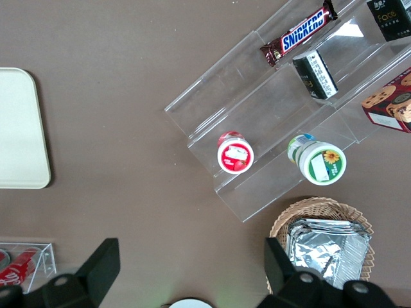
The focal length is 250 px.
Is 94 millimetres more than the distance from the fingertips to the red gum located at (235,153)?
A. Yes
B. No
B
